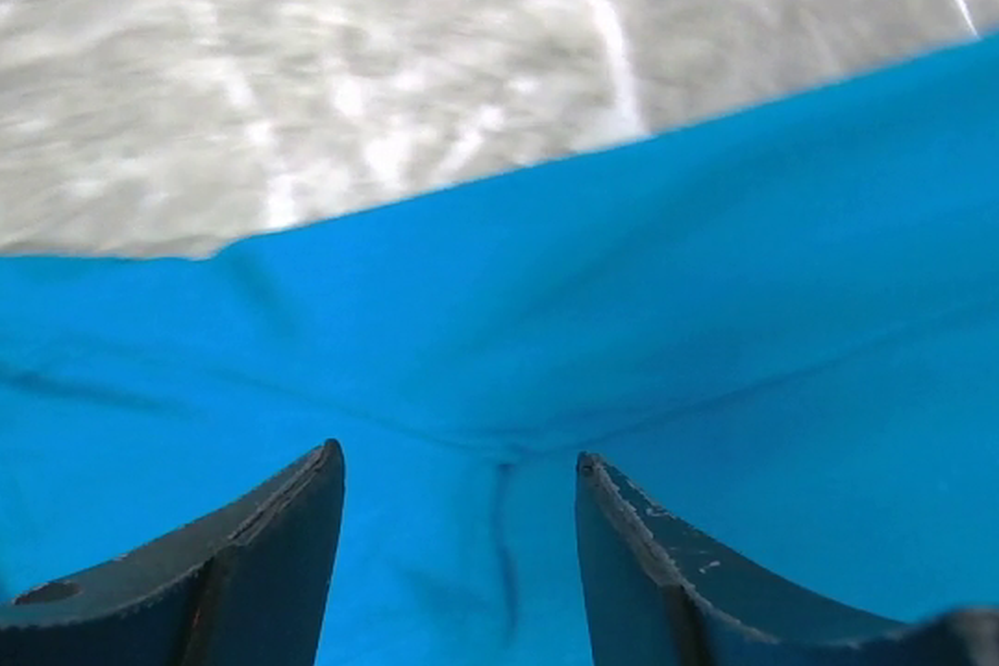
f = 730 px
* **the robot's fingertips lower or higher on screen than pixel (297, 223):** lower
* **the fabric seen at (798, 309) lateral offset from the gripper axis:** 10.7 centimetres right
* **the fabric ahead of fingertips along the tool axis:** 8.8 centimetres
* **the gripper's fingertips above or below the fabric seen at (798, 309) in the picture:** below
